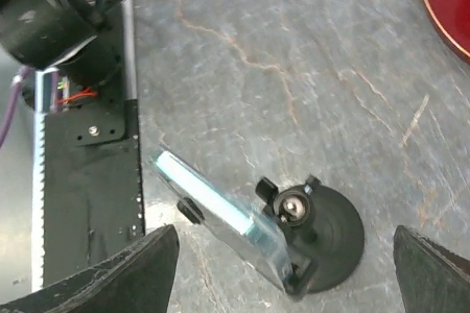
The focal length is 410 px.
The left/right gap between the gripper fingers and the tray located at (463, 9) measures 20 centimeters to the right.
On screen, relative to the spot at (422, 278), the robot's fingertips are higher.
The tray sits 47 centimeters from the camera.
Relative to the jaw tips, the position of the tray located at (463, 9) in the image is higher.
